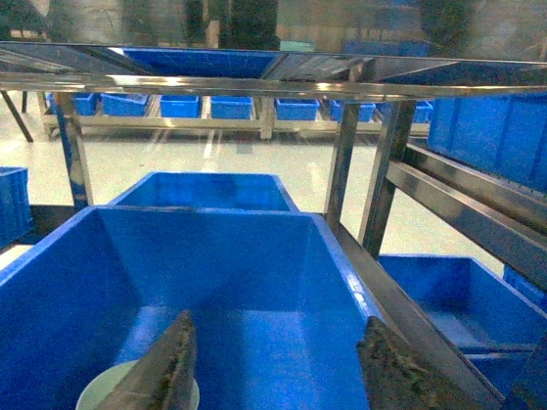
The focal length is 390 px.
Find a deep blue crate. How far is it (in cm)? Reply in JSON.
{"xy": [160, 189], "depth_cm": 102.2}
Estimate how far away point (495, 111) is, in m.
0.760
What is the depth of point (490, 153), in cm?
77.1
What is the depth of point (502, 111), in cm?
73.9
